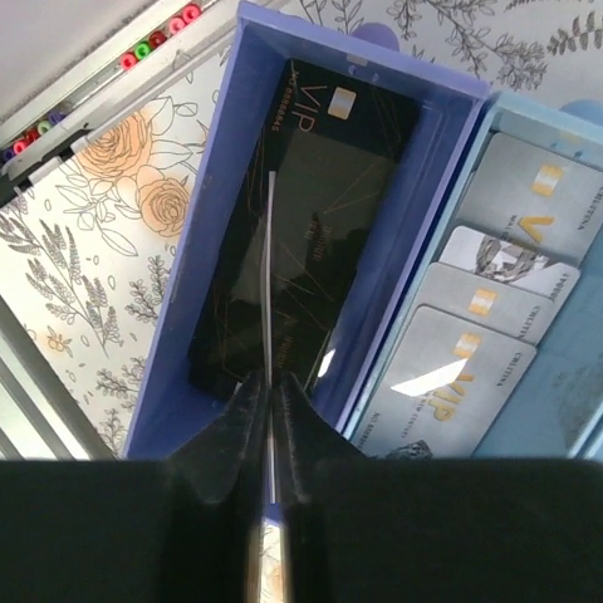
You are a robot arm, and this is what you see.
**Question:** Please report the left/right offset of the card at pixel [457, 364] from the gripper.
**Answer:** 0.078 metres right.

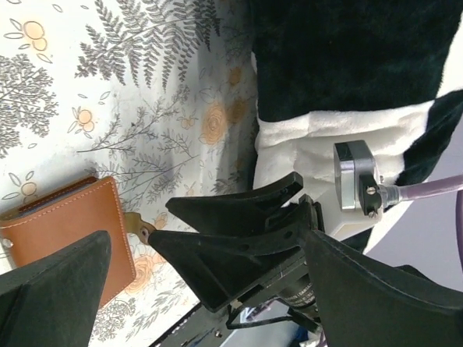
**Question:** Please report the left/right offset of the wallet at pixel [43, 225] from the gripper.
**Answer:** 0.107 metres left.

